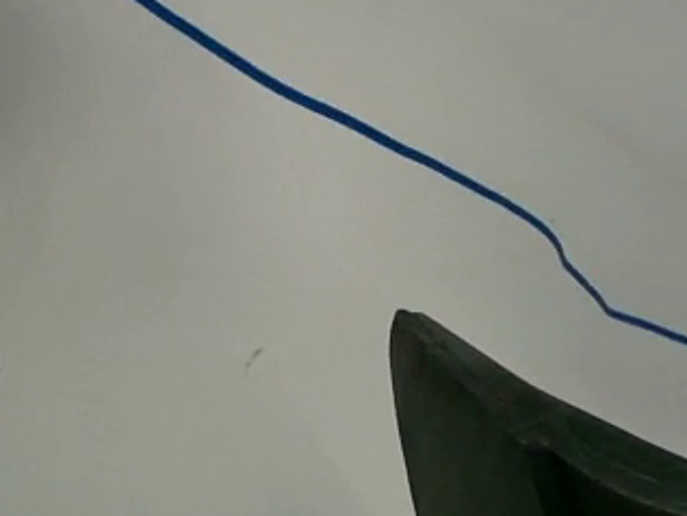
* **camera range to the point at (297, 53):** 44.4 centimeters
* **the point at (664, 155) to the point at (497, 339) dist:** 9.9 centimeters
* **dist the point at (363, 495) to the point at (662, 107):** 19.7 centimeters
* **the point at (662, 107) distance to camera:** 36.6 centimeters
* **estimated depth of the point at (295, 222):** 40.4 centimeters
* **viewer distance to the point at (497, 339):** 35.0 centimeters
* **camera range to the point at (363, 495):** 34.3 centimeters
